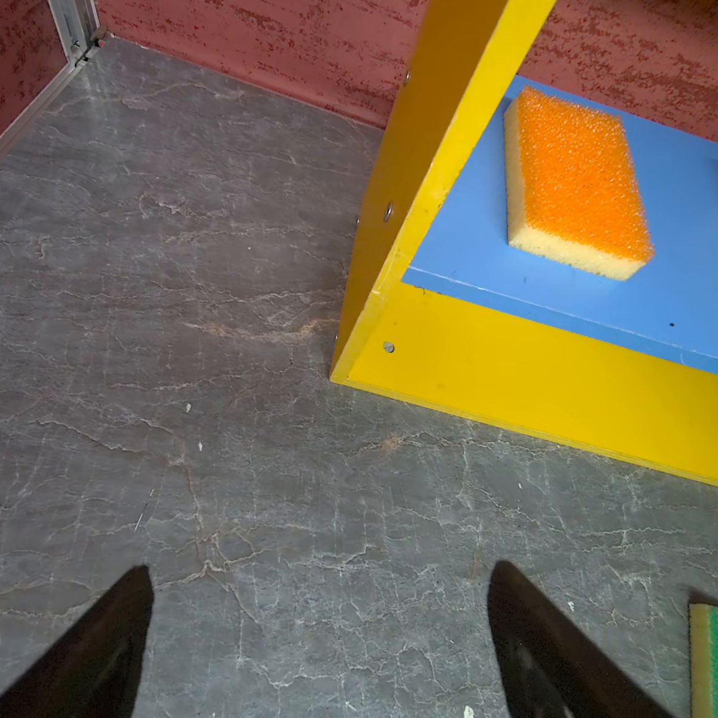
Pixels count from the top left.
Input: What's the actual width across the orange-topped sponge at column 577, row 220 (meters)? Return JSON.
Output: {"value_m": 0.073}
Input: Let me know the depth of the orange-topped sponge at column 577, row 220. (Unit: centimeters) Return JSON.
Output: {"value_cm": 21.1}
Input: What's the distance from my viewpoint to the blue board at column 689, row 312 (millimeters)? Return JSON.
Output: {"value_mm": 227}
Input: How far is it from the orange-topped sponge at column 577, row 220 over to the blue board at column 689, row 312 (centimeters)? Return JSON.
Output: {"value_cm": 8.7}
